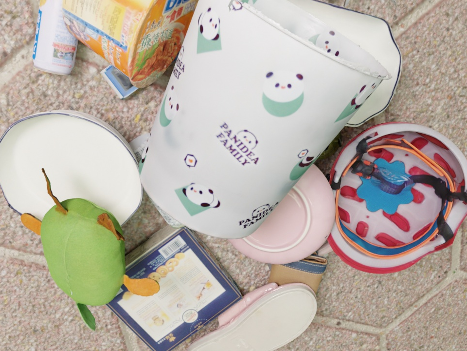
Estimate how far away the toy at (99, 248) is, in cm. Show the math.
Endpoints: (41, 168), (120, 288)
True span ≈ 19.6 cm
Span in pixels = √((120 − 41)² + (288 − 168)²) = 144 px
Focal length ≈ 450 px
Distance = focal length × true span / span in pixels = 450 × 19.6 / 144 = 61.2 cm
